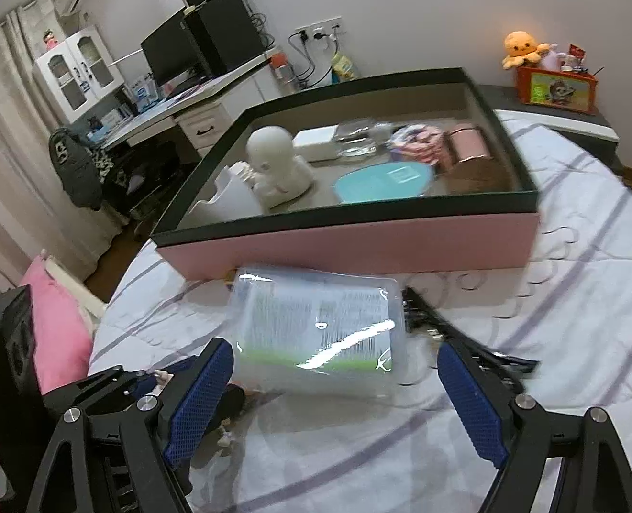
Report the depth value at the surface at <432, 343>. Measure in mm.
Approx. 149 mm
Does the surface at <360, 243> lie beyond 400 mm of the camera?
No
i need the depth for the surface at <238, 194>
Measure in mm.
Approx. 236 mm
